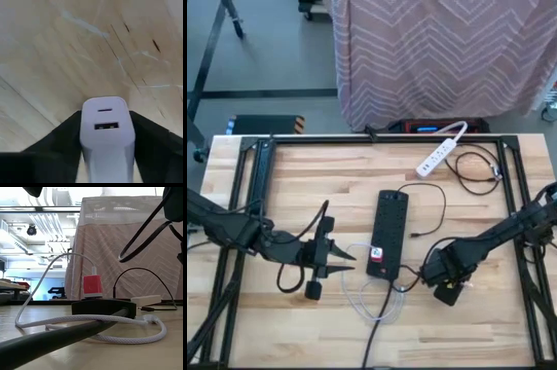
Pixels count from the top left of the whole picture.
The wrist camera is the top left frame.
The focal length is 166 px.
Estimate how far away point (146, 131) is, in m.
0.076
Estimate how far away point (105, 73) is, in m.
0.104
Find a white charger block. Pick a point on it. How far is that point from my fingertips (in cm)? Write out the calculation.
Where the fingertips would meet: pixel (111, 119), depth: about 10.9 cm
White charger block: pixel (104, 132), depth: about 8.2 cm
Forward = object depth - fingertip depth = 8.2 - 10.9 = -2.7 cm
Right of the fingertips: about -0.6 cm
Down from the fingertips: about 0.2 cm
Total distance = sqrt(forward^2 + right^2 + down^2) = sqrt((-2.7)^2 + (-0.6)^2 + 0.2^2) = 2.8 cm
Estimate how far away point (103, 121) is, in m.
0.088
